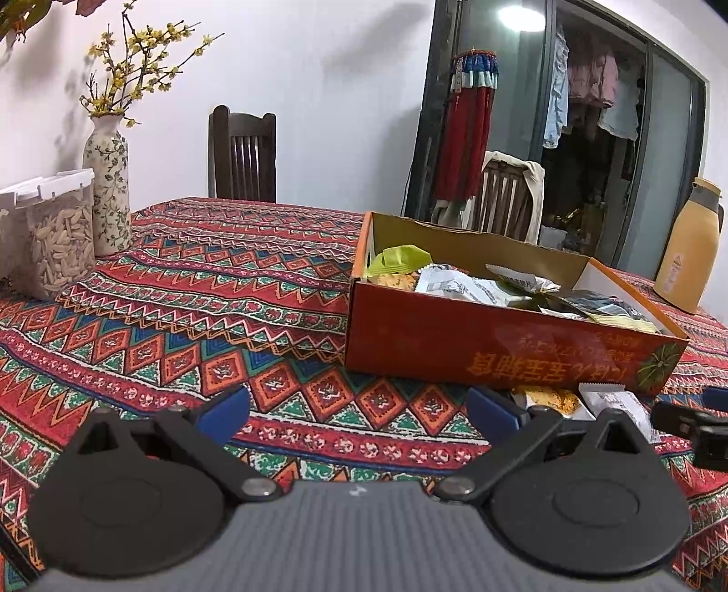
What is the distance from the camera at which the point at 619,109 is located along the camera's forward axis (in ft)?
6.276

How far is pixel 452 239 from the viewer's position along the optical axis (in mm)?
415

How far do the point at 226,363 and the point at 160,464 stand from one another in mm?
180

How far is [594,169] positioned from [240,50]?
387.8cm

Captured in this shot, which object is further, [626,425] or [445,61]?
[445,61]

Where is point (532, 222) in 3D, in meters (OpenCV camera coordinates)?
(0.888, -0.421, 1.556)

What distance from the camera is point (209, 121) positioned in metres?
0.730

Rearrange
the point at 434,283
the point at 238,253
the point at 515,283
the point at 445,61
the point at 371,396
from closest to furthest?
1. the point at 371,396
2. the point at 434,283
3. the point at 515,283
4. the point at 238,253
5. the point at 445,61

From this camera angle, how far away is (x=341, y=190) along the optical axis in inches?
74.47

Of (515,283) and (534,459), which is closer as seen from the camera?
(534,459)

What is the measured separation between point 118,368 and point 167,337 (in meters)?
0.053

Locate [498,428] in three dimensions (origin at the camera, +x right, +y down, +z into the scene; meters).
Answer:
(0.048, 0.043, 0.105)

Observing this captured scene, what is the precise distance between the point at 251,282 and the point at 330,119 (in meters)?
1.704

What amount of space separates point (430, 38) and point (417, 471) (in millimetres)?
2112

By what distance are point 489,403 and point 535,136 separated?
7.309ft

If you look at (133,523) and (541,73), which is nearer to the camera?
(133,523)

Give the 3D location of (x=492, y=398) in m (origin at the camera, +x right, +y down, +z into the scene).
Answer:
(0.049, 0.035, 0.115)

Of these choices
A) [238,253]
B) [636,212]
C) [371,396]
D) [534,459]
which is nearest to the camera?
[534,459]

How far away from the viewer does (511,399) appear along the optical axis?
0.232 meters

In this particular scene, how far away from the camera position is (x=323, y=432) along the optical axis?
0.190 m

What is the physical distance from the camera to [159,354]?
0.732 feet

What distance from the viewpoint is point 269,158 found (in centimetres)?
109.7

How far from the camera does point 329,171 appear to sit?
6.044 ft
